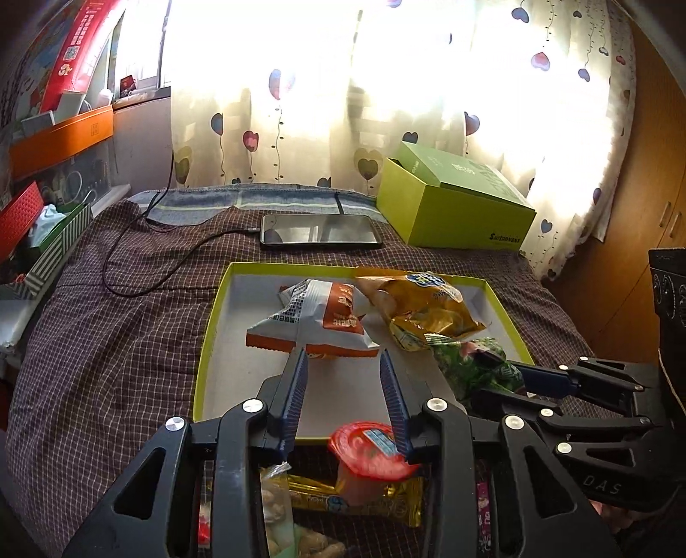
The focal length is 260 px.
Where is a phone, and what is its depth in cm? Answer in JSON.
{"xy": [321, 230], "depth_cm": 34.7}
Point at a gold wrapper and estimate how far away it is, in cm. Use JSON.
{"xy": [321, 497], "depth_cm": 11.4}
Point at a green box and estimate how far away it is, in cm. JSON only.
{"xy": [453, 214], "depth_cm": 34.6}
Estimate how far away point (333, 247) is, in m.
0.330
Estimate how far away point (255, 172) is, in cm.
50.3
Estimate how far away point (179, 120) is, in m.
0.324
